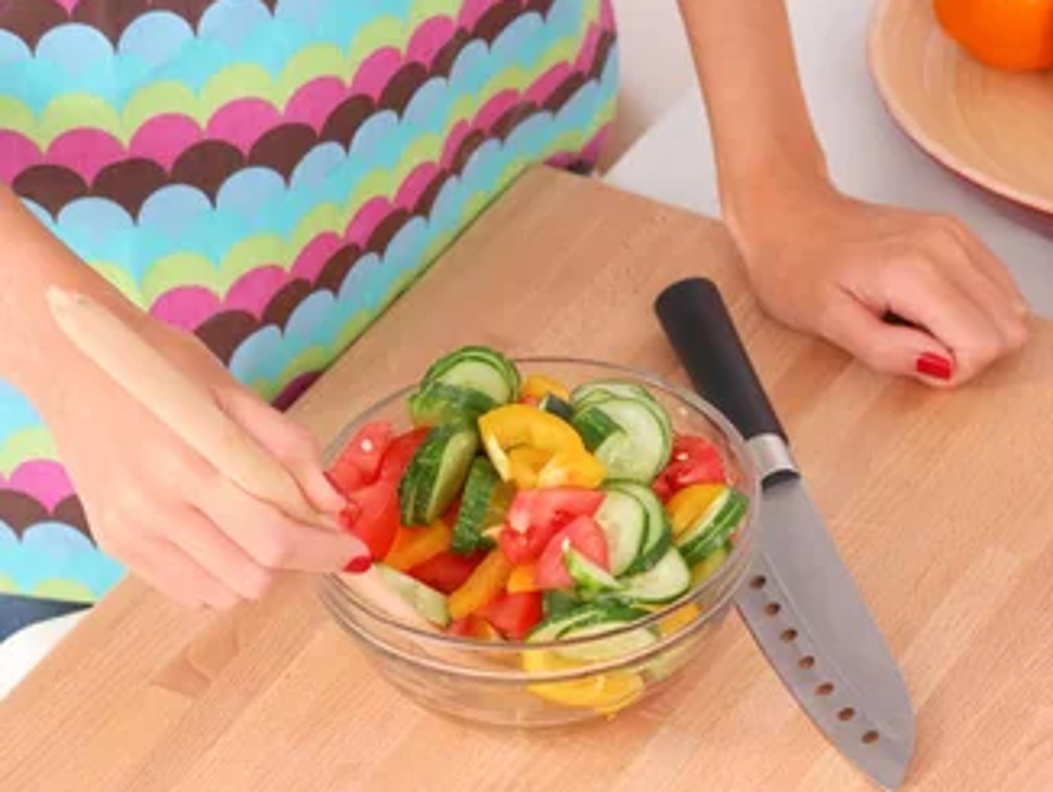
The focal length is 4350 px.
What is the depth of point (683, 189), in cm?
203.8
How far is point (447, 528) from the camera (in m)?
1.725
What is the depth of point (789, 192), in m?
1.935
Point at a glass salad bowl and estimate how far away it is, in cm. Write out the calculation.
Pixel: (553, 654)
Edge pixels: (385, 677), (757, 496)
Size in pixels = √((757 − 385)² + (677 − 496)²) = 414 px
Real size ≈ 15.9 cm
Depth = focal length × real size / size in pixels = 4350 × 15.9 / 414 = 167.1 cm
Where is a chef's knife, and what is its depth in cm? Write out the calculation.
Pixel: (799, 557)
Edge pixels: (683, 286), (889, 783)
Size in pixels = √((889 − 683)² + (783 − 286)²) = 538 px
Real size ≈ 21.6 cm
Depth = focal length × real size / size in pixels = 4350 × 21.6 / 538 = 174.6 cm
